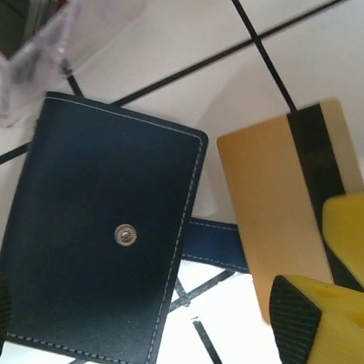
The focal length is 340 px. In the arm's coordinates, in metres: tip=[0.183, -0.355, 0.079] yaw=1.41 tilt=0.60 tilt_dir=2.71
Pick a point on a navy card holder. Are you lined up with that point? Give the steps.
Navy card holder: at (102, 233)
Where the gripper would land if lowered vertically: (116, 260)
Gap right in the image ≈ -0.006 m
Gap up in the image ≈ 0.011 m
Image right, in the arm's axes = (cos(yaw), sin(yaw)) = (cos(1.41), sin(1.41)) = (0.160, 0.987)
Image up, in the arm's axes = (-sin(yaw), cos(yaw)) = (-0.987, 0.160)
Move = gap right × image right + gap up × image up = -0.006 × (0.160, 0.987) + 0.011 × (-0.987, 0.160) = (-0.012, -0.004) m
Goal = tip + move = (0.183, -0.355) + (-0.012, -0.004) = (0.171, -0.359) m
Distance to move = √((-0.012)² + (-0.004)²) = 0.013 m
Lined up (within 0.02 m)? 0.013 < 0.02, so yes
